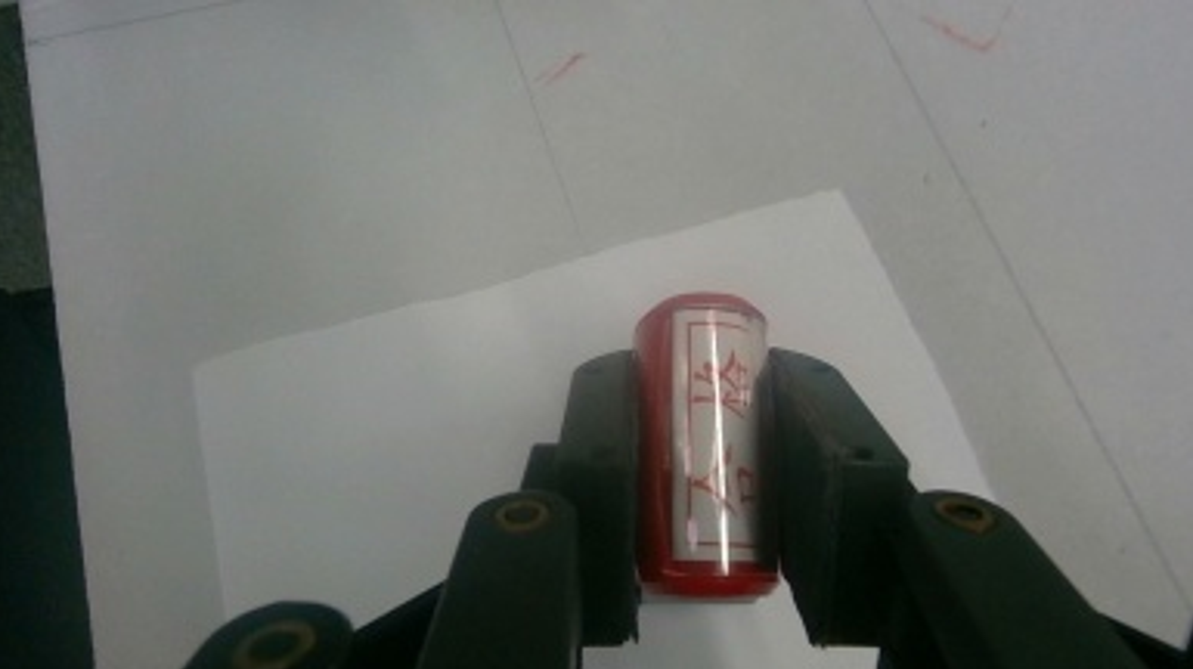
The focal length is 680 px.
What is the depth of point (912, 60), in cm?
17.0
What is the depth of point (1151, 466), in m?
0.142
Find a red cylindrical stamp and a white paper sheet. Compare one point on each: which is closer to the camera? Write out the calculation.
Red cylindrical stamp: pixel (708, 555), depth ≈ 8.4 cm
White paper sheet: pixel (373, 419), depth ≈ 13.4 cm
Comparison: 8.4 < 13.4
Closer to the camera: red cylindrical stamp
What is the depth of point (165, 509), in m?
0.126
